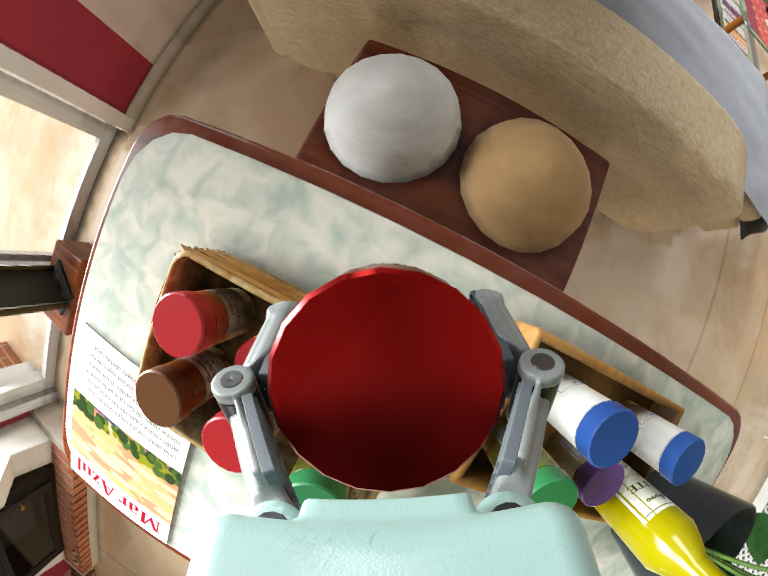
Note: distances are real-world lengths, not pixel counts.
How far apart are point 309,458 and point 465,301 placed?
6.4cm

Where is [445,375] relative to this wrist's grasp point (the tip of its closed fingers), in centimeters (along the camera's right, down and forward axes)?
(1.6, 0.5, -4.7)

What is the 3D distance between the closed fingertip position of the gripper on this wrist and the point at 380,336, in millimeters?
47

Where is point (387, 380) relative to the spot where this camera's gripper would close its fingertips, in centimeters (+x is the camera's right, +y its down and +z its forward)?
(0.0, 0.7, -4.6)

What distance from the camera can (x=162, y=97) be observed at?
42.04 inches

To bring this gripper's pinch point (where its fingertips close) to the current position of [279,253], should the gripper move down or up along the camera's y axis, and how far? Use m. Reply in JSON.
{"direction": "up", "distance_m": 0.052}

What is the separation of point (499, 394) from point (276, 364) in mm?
62

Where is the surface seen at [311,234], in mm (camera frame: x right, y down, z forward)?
(-70, -52, 325)

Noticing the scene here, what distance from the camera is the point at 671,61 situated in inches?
17.57

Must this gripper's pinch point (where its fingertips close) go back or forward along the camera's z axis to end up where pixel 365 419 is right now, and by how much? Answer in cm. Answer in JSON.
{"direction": "back", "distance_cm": 4.6}

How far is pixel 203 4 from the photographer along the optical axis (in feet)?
3.251

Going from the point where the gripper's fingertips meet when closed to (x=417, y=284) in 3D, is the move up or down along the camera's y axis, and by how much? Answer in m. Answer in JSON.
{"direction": "up", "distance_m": 0.019}

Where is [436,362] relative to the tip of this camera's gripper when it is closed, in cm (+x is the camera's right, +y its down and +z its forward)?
(1.3, 0.2, -4.7)

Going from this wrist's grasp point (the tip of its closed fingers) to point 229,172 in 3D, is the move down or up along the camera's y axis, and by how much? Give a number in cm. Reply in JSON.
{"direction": "up", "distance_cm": 14.0}

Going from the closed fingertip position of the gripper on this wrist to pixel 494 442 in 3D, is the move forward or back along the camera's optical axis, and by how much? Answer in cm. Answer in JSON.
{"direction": "forward", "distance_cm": 15.4}

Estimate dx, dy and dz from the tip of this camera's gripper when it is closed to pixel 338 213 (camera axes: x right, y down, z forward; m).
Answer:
(-0.045, -0.090, 0.188)

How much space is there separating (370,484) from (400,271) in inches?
2.49

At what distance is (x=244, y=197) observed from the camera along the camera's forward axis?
32.4cm

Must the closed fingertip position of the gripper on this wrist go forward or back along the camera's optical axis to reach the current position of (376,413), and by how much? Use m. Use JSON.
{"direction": "back", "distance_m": 0.046}

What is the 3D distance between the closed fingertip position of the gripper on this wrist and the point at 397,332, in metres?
0.047
